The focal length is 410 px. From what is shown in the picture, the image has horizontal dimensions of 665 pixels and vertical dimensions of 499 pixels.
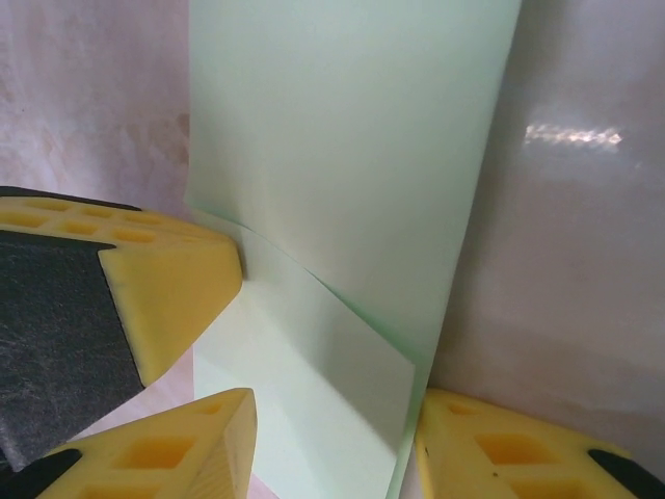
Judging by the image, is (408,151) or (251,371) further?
(251,371)

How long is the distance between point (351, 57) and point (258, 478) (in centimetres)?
14.1

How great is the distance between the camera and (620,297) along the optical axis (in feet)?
0.203

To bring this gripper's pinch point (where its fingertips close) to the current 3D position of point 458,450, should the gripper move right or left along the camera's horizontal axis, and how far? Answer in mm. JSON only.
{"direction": "right", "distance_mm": 19}

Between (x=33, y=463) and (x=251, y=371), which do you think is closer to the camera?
(x=33, y=463)

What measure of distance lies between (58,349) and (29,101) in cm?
18.7

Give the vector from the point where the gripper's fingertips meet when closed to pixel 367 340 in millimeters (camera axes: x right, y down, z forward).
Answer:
(7, -15, 3)

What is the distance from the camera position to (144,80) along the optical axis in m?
0.132

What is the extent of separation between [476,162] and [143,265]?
69mm

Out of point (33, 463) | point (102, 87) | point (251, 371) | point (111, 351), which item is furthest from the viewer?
point (102, 87)

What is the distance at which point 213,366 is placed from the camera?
147 millimetres

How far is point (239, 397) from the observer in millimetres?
83

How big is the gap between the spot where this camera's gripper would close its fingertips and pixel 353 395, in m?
0.012

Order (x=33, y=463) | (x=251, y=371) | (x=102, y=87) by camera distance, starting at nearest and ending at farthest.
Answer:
1. (x=33, y=463)
2. (x=251, y=371)
3. (x=102, y=87)

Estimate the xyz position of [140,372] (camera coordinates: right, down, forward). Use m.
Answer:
(-0.042, 0.026, 0.089)

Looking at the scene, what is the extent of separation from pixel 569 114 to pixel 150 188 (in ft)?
0.438

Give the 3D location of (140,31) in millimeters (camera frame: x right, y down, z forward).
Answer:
(-60, -70, 127)

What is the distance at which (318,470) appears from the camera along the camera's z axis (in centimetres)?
12.2

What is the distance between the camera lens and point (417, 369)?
89mm

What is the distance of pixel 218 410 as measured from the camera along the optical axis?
79 mm

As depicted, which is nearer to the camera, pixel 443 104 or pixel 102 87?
pixel 443 104

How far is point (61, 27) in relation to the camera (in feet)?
0.531

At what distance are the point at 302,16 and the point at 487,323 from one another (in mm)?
74

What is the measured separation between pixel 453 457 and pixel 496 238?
0.037 meters

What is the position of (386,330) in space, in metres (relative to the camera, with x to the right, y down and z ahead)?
(0.012, 0.017, 0.092)

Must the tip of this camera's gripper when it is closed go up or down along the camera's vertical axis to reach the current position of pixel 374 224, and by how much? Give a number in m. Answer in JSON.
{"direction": "up", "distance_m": 0.042}

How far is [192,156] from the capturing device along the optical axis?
0.410ft
